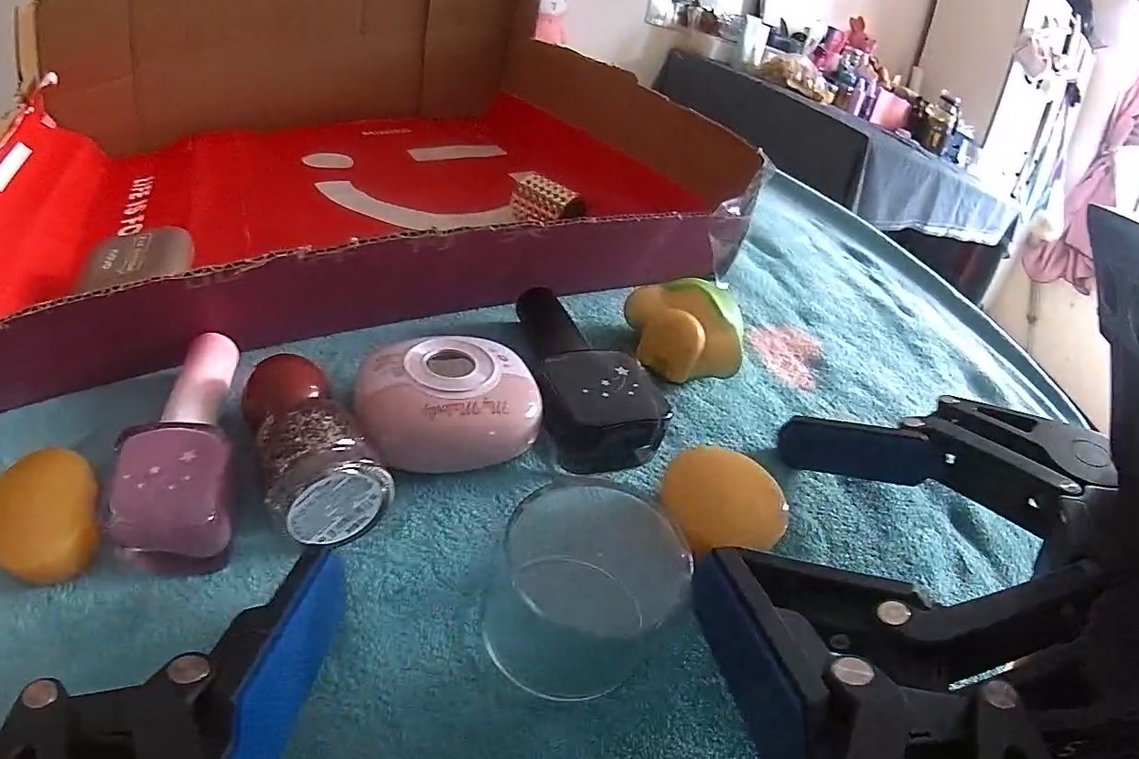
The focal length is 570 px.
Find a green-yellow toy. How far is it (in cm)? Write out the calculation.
Position in the image: (692, 327)
Endpoints: (679, 280), (691, 379)
Size in the image = √((691 - 679)² + (379 - 280)²) = 100 px
Physical size ≈ 3.5 cm
Distance = focal length × physical size / size in the image = 570 × 3.5 / 100 = 19.9 cm
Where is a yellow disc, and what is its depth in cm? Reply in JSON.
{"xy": [41, 526], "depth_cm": 9.7}
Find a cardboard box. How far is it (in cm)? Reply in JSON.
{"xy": [229, 97], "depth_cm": 30.8}
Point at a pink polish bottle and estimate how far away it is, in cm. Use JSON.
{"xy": [167, 497], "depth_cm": 11.2}
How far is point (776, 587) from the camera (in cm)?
11.4
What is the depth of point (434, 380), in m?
0.146
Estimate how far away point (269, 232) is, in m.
0.229
